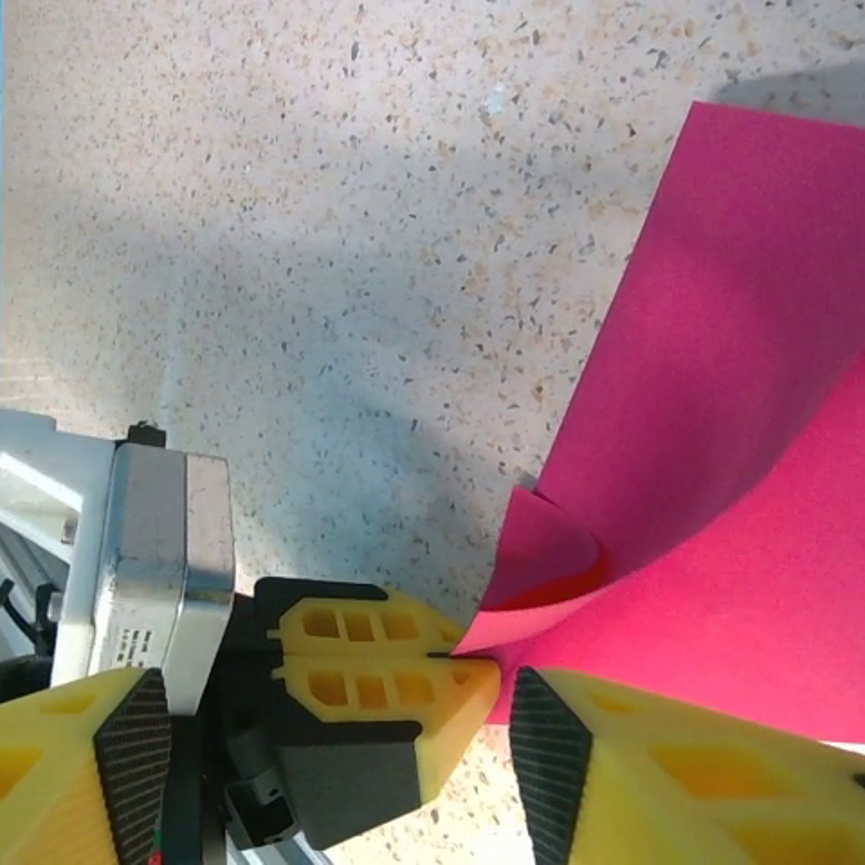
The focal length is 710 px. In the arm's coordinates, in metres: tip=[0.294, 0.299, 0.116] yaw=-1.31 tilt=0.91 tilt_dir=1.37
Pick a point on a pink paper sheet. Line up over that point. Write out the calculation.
Pink paper sheet: pixel (748, 602)
Spot straight below the gripper: (683, 556)
Error right in the image ≈ 0.014 m
Error up in the image ≈ -0.007 m
Image right, in the arm's axes = (cos(yaw), sin(yaw)) = (cos(-1.31), sin(-1.31)) = (0.258, -0.966)
Image up, in the arm's axes = (-sin(yaw), cos(yaw)) = (0.966, 0.258)
Move = error right × image right + error up × image up = 0.014 × (0.258, -0.966) + (-0.007) × (0.966, 0.258) = (-0.003, -0.015) m
Target = tip + move = (0.294, 0.299) + (-0.003, -0.015) = (0.291, 0.284) m
Distance to move = √((-0.003)² + (-0.015)²) = 0.015 m
Lined up already (within 0.02 m)? 0.015 < 0.02, so yes
